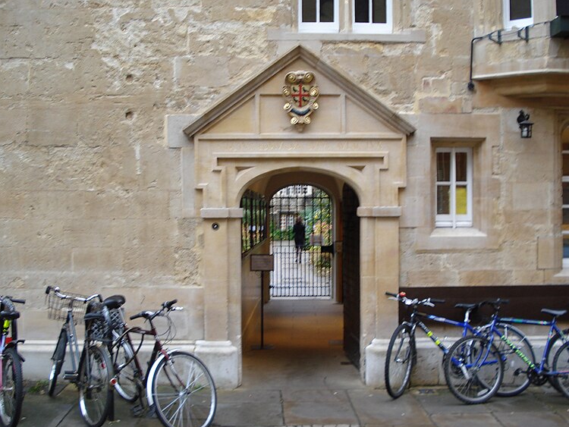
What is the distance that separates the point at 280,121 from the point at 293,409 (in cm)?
317

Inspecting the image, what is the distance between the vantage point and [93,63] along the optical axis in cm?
690

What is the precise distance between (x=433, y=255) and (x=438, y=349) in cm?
108

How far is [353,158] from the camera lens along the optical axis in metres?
6.91

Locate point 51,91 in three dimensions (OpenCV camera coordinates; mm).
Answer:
(-2672, -1404, 6917)

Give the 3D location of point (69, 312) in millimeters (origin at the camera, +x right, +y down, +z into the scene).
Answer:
(-2275, 1051, 6367)

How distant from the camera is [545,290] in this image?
6993mm

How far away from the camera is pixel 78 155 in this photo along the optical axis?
6914mm

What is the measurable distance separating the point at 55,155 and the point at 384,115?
3.80 metres

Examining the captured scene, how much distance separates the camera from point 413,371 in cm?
692

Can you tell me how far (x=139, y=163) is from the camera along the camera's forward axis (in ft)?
22.7

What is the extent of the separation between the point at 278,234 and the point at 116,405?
2101 cm

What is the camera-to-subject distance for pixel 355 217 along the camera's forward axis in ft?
26.1

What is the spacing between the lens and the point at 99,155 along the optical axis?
691 cm

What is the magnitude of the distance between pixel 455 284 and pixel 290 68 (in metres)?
3.16

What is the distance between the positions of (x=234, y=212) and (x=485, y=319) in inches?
124

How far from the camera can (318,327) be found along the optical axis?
36.0 ft

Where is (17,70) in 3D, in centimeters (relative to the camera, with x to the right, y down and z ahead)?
(-307, -164, 692)
